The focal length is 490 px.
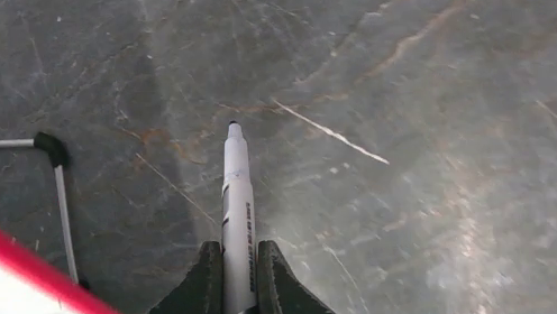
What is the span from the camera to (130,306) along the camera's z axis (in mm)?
304

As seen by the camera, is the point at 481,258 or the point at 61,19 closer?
the point at 481,258

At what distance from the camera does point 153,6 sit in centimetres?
27.3

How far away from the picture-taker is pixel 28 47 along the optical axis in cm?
29.4

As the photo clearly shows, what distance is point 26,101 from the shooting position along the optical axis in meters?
0.300

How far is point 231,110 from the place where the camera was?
0.271m

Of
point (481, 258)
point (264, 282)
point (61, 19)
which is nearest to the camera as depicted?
point (264, 282)

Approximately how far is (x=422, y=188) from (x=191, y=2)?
15.8 centimetres

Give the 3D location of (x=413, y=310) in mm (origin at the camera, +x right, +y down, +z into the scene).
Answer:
(74, 84, 264)

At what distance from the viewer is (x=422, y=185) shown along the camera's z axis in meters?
0.254

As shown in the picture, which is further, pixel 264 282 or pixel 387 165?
pixel 387 165

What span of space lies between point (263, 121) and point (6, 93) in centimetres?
17.0

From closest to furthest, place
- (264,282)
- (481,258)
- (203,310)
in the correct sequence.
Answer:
(203,310)
(264,282)
(481,258)

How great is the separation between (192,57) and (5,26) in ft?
0.414

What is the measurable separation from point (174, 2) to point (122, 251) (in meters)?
0.153

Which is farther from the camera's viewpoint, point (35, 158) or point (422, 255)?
point (35, 158)

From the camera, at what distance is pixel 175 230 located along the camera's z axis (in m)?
0.289

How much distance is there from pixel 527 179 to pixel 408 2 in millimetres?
104

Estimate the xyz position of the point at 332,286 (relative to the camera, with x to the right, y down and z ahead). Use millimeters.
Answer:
(31, 74, 272)

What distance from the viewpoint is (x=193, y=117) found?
0.277 metres

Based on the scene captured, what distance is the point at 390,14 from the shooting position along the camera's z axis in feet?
0.810

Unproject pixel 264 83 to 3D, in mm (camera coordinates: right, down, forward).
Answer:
(-8, -39, 265)

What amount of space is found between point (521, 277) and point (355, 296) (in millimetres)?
85
